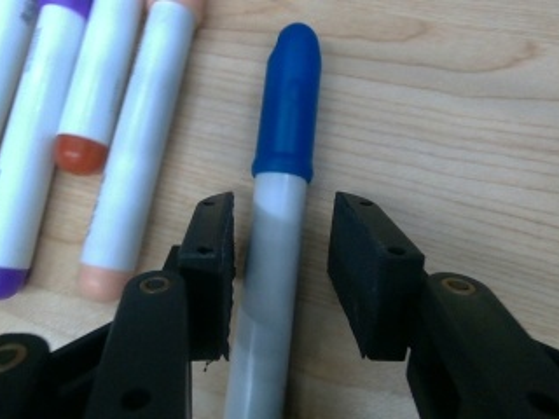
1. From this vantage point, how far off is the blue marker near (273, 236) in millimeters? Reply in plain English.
It's 89 mm away.
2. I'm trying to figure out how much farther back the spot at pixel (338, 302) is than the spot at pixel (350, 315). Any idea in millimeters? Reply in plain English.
The spot at pixel (338, 302) is farther by 27 mm.
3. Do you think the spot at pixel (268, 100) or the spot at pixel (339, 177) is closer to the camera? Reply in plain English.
The spot at pixel (268, 100) is closer to the camera.
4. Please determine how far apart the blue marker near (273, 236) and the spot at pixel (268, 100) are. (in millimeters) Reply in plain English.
It comes to 34 mm.
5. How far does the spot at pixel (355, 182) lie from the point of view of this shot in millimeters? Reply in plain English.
That's 117 mm.
